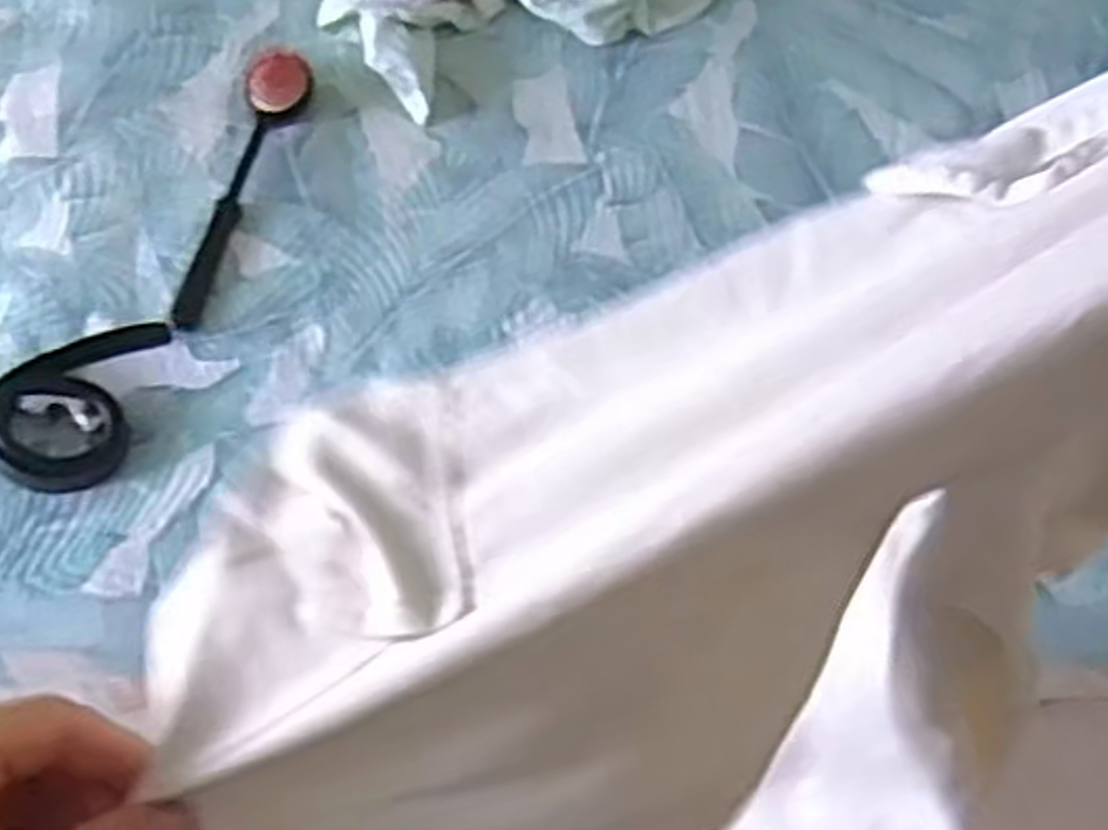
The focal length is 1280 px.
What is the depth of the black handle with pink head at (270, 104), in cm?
132.5
